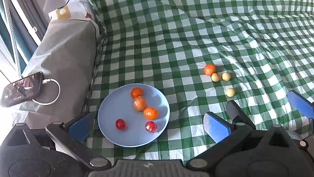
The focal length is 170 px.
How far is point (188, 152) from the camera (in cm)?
36.8
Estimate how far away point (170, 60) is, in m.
0.578
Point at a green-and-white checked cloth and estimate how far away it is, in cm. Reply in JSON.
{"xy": [177, 11], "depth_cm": 66.5}
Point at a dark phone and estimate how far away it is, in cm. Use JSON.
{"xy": [22, 89], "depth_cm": 34.3}
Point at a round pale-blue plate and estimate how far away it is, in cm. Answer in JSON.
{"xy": [109, 120], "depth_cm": 43.8}
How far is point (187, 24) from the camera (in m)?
0.664
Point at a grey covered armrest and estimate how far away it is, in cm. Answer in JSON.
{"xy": [63, 57], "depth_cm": 44.7}
